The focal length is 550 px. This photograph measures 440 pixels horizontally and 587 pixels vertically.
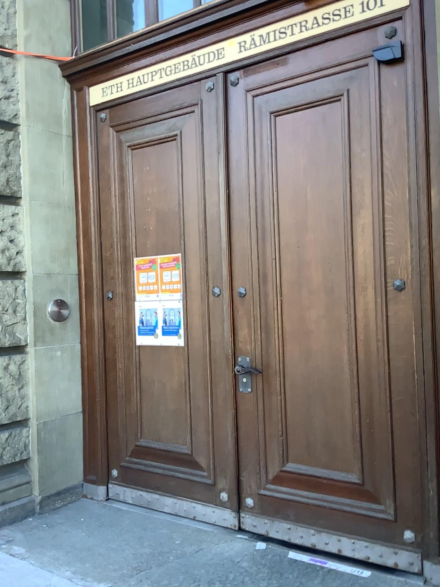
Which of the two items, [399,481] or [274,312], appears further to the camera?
[274,312]

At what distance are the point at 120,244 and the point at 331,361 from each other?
1.74m

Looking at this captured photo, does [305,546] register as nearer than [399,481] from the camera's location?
No

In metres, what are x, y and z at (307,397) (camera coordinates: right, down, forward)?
(0.49, 0.58, 3.08)

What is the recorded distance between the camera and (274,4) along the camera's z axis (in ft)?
10.1

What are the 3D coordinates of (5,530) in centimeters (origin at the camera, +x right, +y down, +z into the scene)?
(-134, 149, 349)

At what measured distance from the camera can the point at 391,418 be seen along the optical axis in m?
2.80

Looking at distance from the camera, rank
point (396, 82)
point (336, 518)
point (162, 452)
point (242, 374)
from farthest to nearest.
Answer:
point (162, 452) > point (242, 374) > point (336, 518) > point (396, 82)

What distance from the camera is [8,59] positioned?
3714mm

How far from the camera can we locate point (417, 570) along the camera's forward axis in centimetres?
272

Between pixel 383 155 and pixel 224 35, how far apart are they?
49.9 inches

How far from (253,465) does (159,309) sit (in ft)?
3.83

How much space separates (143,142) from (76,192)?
0.69 m

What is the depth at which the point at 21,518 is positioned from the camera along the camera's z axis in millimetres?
3670

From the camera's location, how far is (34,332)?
3.79m

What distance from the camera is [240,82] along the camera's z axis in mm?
3290

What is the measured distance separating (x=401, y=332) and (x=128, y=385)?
196 cm

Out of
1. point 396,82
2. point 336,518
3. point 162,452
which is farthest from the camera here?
point 162,452

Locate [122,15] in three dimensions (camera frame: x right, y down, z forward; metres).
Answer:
(-0.68, -1.95, 3.86)

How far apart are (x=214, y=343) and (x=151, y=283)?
0.63 m

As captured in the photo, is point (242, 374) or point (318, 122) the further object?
point (242, 374)

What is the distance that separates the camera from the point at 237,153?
331cm

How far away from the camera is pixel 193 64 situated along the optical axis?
137 inches
